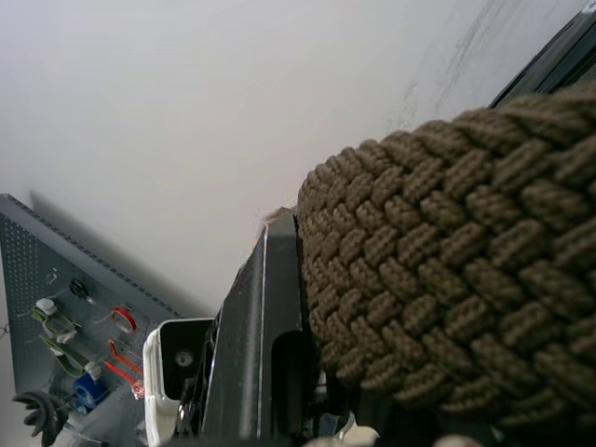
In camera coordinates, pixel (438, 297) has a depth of 0.06 m.
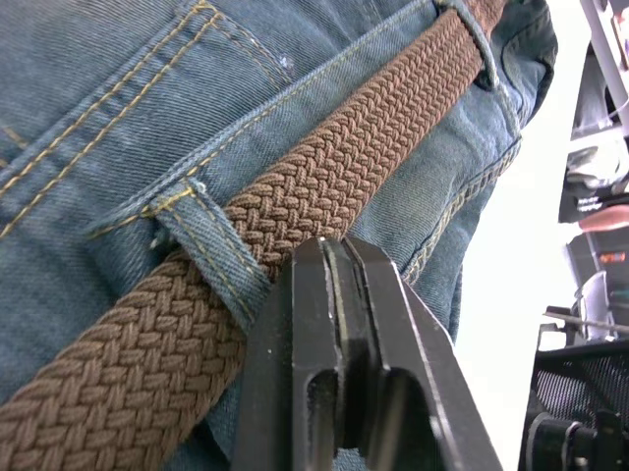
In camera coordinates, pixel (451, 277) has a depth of 0.15 m.
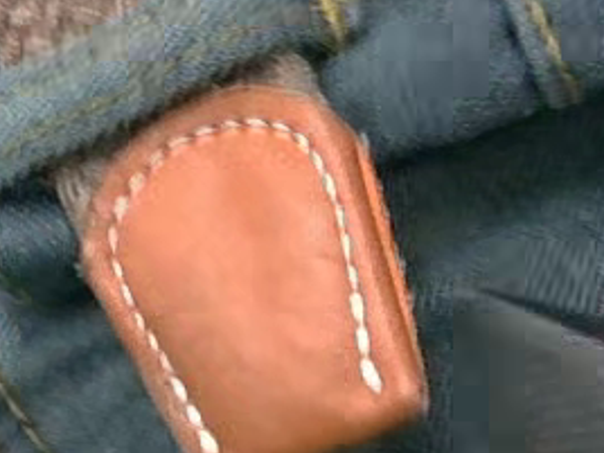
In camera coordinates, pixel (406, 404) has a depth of 0.09 m.
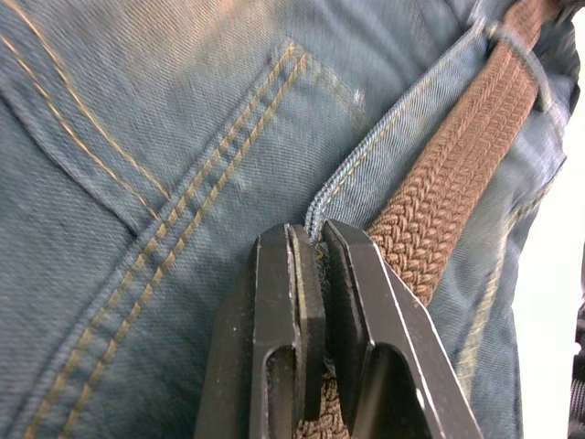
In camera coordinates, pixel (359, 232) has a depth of 0.08 m.
